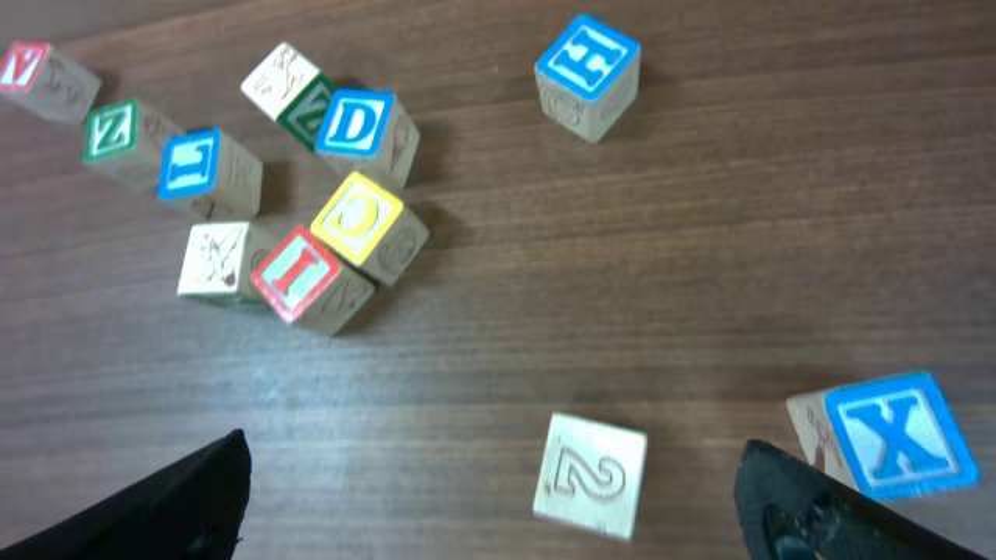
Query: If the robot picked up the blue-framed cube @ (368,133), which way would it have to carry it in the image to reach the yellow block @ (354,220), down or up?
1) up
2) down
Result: 2
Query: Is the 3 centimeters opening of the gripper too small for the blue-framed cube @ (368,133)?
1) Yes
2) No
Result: 1
